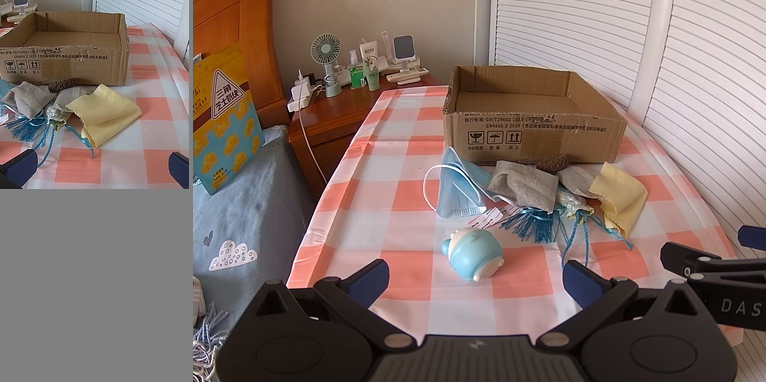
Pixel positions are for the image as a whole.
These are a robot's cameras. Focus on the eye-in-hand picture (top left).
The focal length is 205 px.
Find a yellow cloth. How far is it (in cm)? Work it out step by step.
Location: (108, 113)
Edges: (90, 93), (118, 132)
Span in the image = sqrt((118 - 90)^2 + (132 - 93)^2) = 48 px
Physical span: about 7.3 cm
Distance = focal length * physical span / span in the image = 205 * 7.3 / 48 = 31.2 cm
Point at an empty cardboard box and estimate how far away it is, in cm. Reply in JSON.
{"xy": [61, 61], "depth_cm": 33.9}
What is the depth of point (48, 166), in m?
0.244
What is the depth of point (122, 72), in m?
0.353
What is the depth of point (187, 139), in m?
0.285
